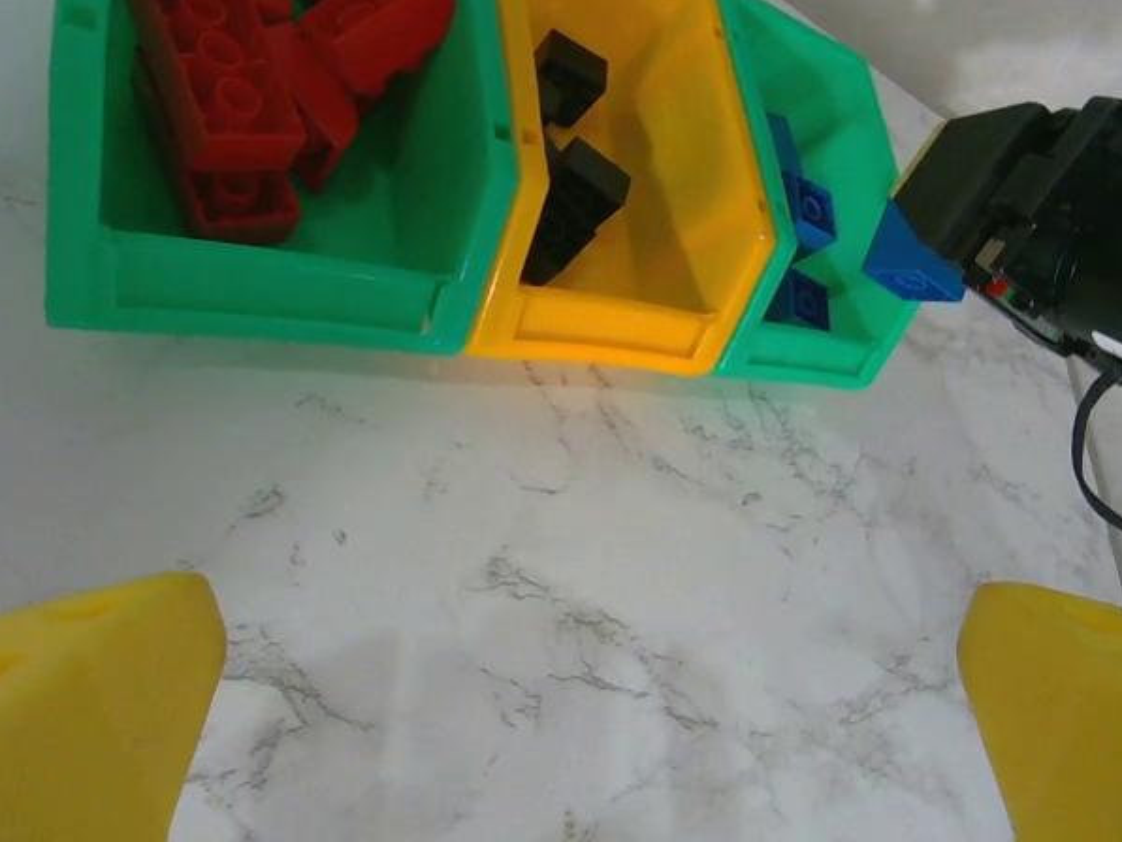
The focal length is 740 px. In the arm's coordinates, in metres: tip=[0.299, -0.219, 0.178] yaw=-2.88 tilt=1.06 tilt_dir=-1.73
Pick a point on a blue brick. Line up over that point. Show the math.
Blue brick: at (910, 255)
Where the gripper would land: (261, 660)
Error right in the image ≈ 0.187 m
Error up in the image ≈ 0.153 m
Image right, in the arm's axes = (cos(yaw), sin(yaw)) = (cos(-2.88), sin(-2.88)) = (-0.966, -0.259)
Image up, in the arm's axes = (-sin(yaw), cos(yaw)) = (0.259, -0.966)
Move = error right × image right + error up × image up = 0.187 × (-0.966, -0.259) + 0.153 × (0.259, -0.966) = (-0.141, -0.196) m
Target = tip + move = (0.299, -0.219) + (-0.141, -0.196) = (0.158, -0.415) m
Length of the move = √((-0.141)² + (-0.196)²) = 0.241 m
Lined up before the move (within 0.02 m)? 0.241 ≥ 0.02, so no
